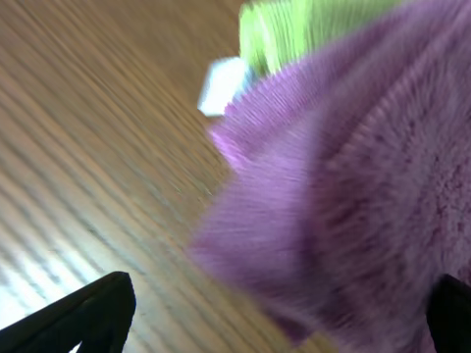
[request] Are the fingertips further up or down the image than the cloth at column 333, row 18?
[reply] Down
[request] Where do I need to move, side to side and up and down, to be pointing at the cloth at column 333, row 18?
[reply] Right 0.9 inches, then up 2.9 inches
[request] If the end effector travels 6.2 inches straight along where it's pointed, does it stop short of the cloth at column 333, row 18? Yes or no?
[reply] No
